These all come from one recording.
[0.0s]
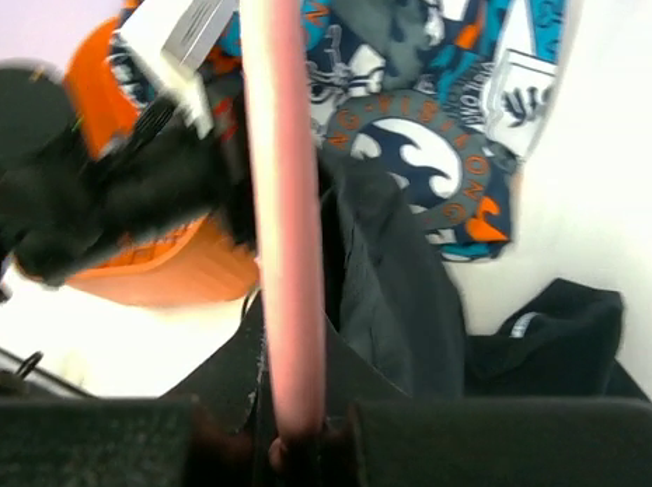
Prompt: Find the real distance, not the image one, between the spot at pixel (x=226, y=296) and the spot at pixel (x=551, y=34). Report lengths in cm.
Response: 44.8 cm.

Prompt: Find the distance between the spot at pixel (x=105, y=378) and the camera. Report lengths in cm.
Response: 69.2 cm.

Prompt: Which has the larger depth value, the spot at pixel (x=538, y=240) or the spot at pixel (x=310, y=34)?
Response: The spot at pixel (x=538, y=240).

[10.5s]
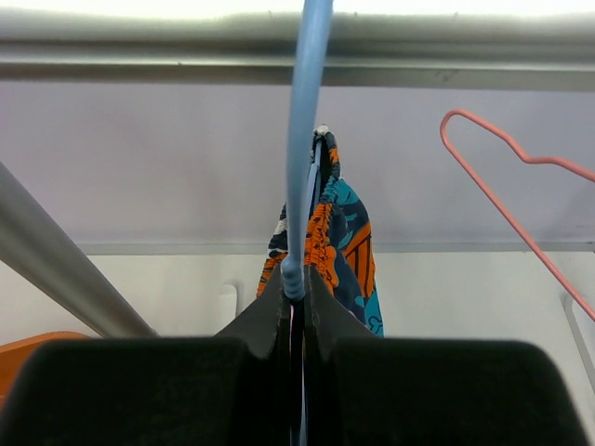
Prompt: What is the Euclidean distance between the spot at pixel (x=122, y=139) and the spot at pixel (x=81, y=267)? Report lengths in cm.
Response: 35.2 cm.

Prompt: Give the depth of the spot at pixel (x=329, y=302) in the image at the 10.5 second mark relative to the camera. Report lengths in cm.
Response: 10.2 cm.

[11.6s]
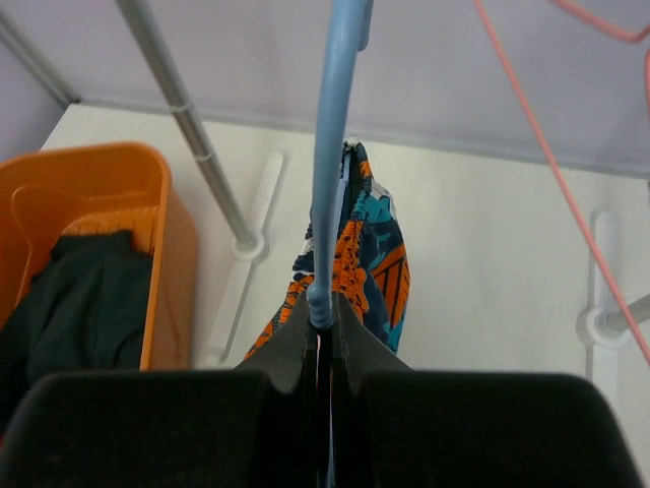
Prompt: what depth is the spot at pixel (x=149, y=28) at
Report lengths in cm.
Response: 28.5 cm.

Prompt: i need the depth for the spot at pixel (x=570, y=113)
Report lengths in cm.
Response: 60.1 cm.

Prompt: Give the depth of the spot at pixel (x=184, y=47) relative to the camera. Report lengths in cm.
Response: 65.4 cm.

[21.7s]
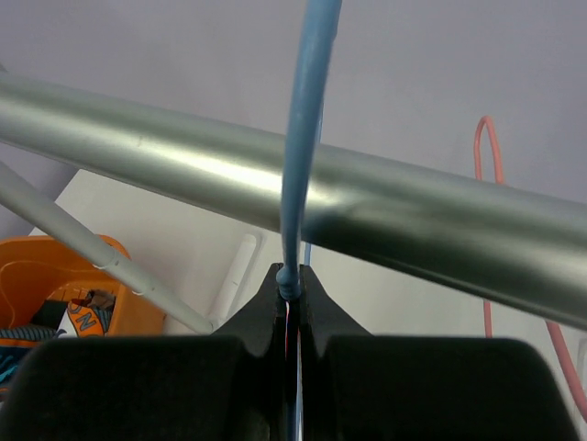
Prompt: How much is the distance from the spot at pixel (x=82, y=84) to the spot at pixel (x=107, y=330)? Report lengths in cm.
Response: 41.5 cm.

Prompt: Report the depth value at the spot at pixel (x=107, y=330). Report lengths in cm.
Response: 44.4 cm.

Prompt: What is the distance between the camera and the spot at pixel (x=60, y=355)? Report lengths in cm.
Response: 3.3 cm.

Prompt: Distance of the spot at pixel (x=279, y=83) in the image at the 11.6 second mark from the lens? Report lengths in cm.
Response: 68.3 cm.

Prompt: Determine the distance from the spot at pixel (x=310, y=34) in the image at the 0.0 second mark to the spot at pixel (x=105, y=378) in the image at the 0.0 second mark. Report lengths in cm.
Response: 51.1 cm.

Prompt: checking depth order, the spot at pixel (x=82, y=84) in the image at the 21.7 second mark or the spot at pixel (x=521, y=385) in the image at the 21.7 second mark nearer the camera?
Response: The spot at pixel (x=521, y=385) in the image at the 21.7 second mark.

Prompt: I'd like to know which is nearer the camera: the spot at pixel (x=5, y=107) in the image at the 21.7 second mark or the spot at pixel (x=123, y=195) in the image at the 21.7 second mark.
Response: The spot at pixel (x=5, y=107) in the image at the 21.7 second mark.

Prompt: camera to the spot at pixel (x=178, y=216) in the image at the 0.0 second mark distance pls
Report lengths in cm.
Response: 30.5 cm.

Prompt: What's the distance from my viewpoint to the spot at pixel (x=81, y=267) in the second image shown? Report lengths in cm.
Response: 14.4 cm.

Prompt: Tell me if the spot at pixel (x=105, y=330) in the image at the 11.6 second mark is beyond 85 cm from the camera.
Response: Nope.

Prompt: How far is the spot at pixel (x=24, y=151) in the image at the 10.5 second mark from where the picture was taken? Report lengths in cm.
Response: 46.0 cm.

